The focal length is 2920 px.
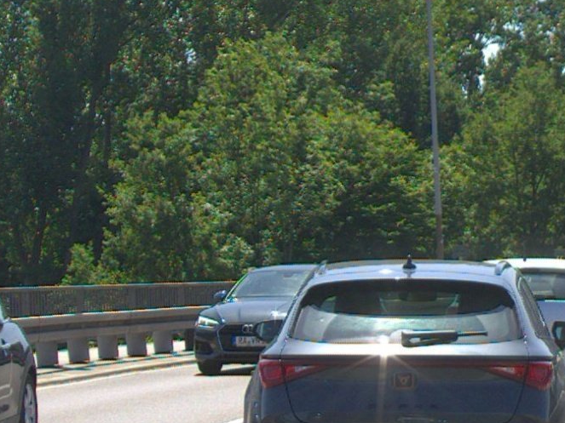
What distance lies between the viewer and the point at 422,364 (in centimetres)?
1416

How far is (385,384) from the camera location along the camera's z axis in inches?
559

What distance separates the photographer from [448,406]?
46.5 ft

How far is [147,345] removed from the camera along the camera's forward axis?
39.7 m

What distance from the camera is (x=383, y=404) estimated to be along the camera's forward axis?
46.7 feet

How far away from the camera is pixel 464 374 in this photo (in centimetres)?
1422
